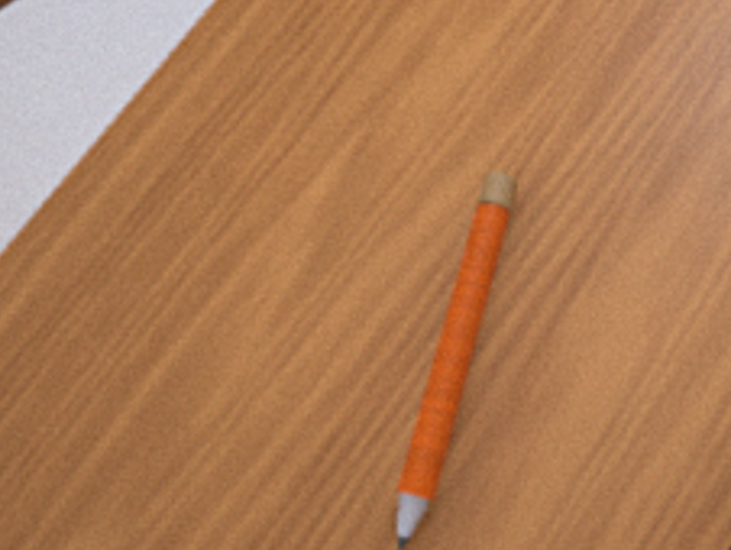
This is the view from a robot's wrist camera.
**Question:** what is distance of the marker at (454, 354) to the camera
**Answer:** Approximately 30.2 centimeters

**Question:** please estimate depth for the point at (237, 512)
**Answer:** Approximately 32.3 centimeters

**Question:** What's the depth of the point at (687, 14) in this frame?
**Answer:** Approximately 33.3 centimeters

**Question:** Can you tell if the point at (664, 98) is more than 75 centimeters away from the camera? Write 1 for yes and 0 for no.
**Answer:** 0

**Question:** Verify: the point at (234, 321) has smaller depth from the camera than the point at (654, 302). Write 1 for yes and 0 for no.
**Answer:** 0

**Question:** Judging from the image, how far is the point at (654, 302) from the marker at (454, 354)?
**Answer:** Approximately 7.4 centimeters

